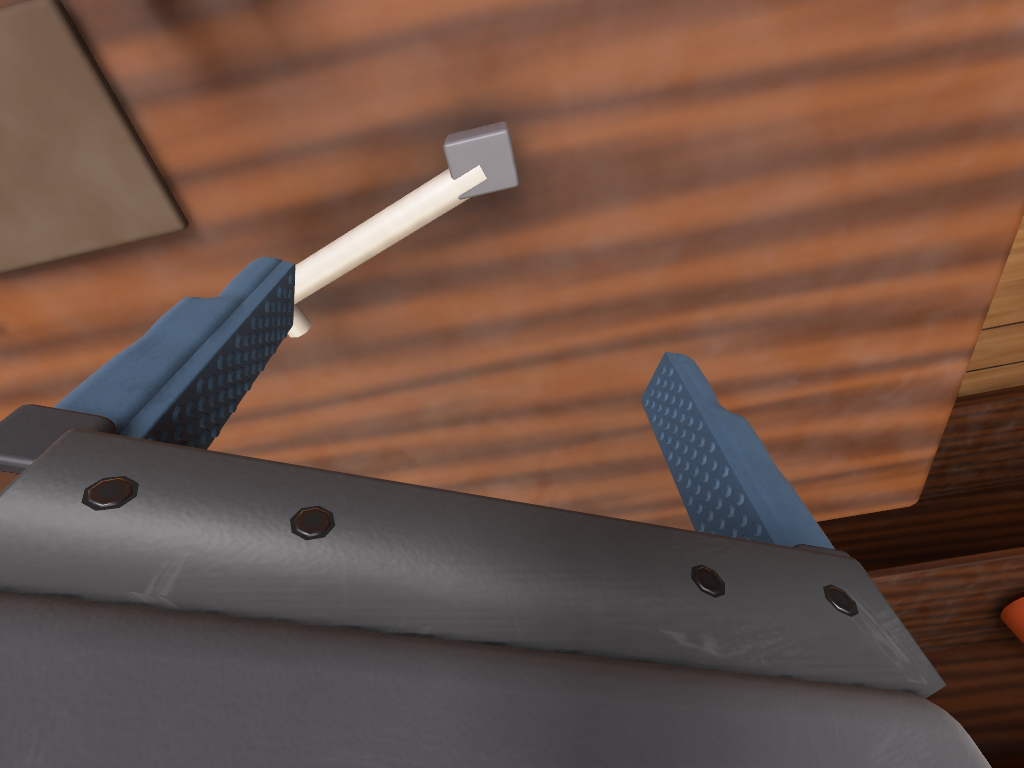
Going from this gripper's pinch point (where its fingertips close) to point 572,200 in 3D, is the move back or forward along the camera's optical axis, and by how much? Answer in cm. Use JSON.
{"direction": "forward", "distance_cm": 11.7}

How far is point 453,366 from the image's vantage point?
0.325m

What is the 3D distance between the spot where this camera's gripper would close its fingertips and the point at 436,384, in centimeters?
18.6

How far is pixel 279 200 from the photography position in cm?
26.3

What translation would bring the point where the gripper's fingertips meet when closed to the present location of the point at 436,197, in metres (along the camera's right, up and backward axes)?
(-0.027, 0.072, -0.079)

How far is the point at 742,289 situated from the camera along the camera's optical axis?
0.995 feet

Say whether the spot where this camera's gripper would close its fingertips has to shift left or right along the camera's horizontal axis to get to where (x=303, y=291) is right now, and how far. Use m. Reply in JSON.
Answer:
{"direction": "left", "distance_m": 0.098}

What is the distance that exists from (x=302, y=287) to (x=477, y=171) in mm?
106

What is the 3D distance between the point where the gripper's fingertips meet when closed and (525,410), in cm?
20.0

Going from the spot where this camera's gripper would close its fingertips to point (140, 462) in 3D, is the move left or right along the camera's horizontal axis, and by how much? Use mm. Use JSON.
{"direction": "left", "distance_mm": 34}

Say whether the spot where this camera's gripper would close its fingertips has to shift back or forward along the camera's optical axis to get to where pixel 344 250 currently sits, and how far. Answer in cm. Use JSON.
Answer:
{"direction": "forward", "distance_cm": 9.2}

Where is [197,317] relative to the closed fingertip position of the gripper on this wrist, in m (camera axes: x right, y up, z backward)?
(-0.056, 0.000, 0.049)

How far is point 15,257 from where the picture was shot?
0.872 ft

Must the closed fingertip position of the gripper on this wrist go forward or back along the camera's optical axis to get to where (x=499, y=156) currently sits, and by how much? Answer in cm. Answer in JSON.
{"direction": "forward", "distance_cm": 7.1}

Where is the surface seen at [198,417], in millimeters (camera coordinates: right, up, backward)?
(-59, -6, -94)

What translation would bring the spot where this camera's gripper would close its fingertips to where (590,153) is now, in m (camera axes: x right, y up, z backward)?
(0.048, 0.104, -0.105)

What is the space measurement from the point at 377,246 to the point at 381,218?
14mm

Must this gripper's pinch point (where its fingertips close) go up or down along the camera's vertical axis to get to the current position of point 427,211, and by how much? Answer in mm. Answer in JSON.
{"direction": "up", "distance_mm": 67}

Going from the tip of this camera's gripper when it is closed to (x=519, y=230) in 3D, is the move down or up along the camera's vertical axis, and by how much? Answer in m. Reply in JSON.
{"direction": "up", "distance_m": 0.071}

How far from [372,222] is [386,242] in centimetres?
1.1
